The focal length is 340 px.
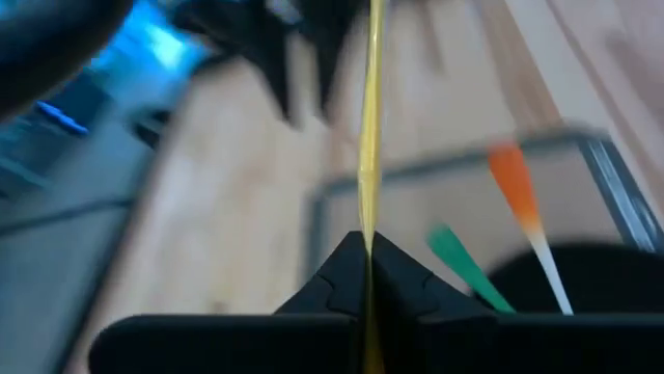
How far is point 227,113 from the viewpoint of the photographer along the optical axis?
1.820 ft

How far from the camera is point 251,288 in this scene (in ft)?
1.163

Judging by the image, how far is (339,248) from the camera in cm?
9.1

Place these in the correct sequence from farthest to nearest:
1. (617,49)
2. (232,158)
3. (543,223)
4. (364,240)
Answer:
(232,158)
(617,49)
(543,223)
(364,240)

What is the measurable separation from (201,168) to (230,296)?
0.222m

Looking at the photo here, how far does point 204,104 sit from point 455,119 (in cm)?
44.4

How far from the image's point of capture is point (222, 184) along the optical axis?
1.521 ft

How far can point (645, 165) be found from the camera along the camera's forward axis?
26.2 centimetres

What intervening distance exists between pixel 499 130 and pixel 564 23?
15.9cm

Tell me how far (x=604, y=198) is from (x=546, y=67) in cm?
16.1

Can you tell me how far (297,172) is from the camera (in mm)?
417

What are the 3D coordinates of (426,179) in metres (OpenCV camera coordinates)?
(0.092, -0.012, 0.337)

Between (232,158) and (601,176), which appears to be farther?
(232,158)

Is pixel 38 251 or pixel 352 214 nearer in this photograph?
pixel 352 214

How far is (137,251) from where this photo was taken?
0.464 meters

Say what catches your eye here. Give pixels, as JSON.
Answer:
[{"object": "thin yellow utensil", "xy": [369, 124]}]

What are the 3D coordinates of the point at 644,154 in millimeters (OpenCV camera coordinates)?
(249, -30, 267)

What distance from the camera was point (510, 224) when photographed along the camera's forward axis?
11.05 inches
